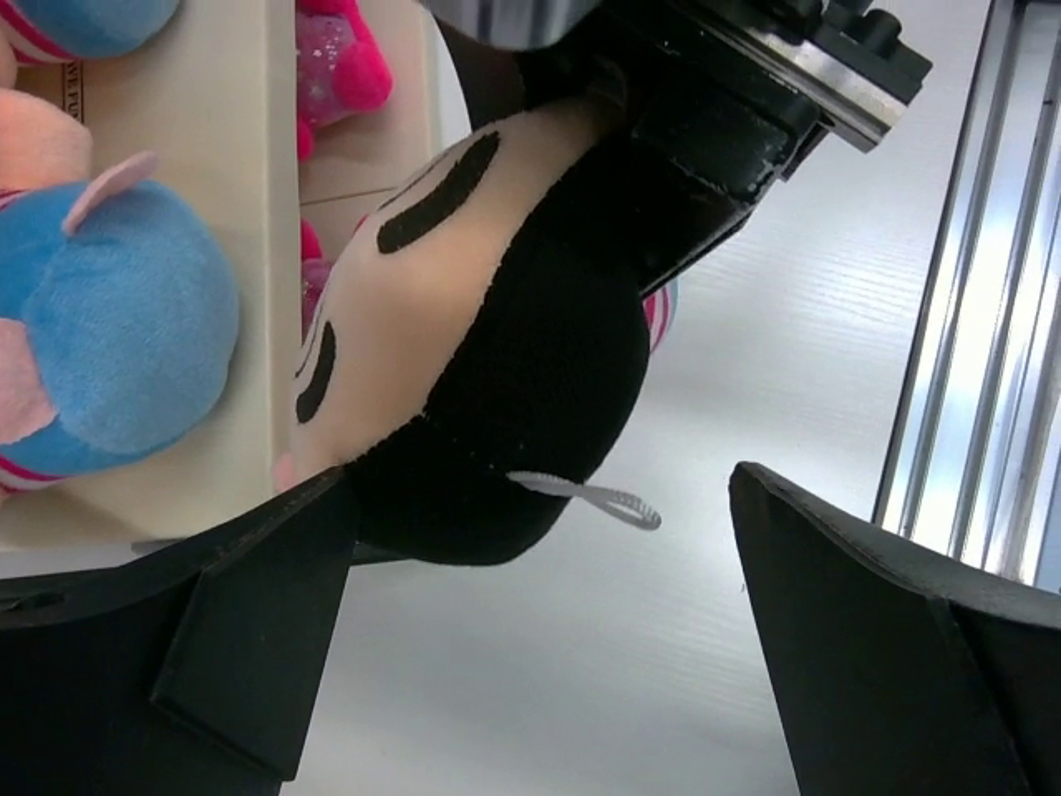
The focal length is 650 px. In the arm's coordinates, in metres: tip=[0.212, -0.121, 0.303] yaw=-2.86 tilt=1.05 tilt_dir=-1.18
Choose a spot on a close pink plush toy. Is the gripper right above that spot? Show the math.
Close pink plush toy: pixel (343, 73)
Going straight down, the gripper lands at: (543, 482)
Offset right in the image ≈ -0.173 m
Offset up in the image ≈ 0.274 m
Image right, in the arm's axes = (cos(yaw), sin(yaw)) = (cos(-2.86), sin(-2.86)) = (-0.961, -0.278)
Image up, in the arm's axes = (-sin(yaw), cos(yaw)) = (0.278, -0.961)
Move = offset right * image right + offset up * image up = -0.173 * (-0.961, -0.278) + 0.274 * (0.278, -0.961) = (0.242, -0.215) m
Target = tip + move = (0.212, -0.121) + (0.242, -0.215) = (0.454, -0.336) m
Distance to move = sqrt(0.242^2 + (-0.215)^2) = 0.324 m
Lined up (within 0.02 m)? 0.324 >= 0.02, so no
